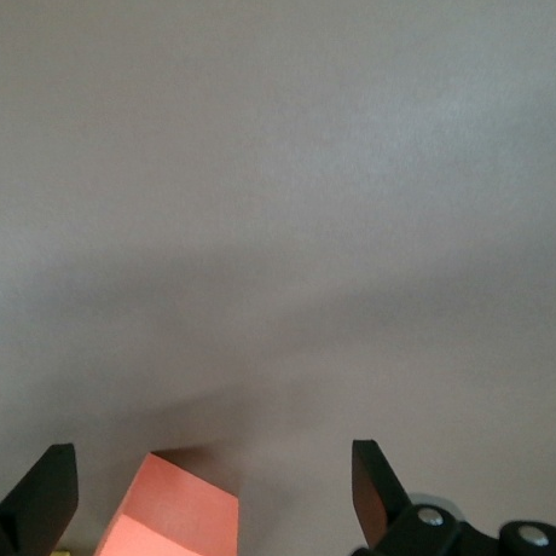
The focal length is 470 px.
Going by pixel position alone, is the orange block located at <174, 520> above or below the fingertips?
The orange block located at <174, 520> appears below the fingertips in the camera image.
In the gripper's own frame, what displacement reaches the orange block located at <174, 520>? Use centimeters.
Move the gripper 2.5 centimeters left, 7.3 centimeters down and 6.8 centimeters forward.
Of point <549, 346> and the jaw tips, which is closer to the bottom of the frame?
The jaw tips are closer to the bottom edge than point <549, 346>.
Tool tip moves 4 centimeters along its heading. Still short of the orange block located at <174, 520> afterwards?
Yes
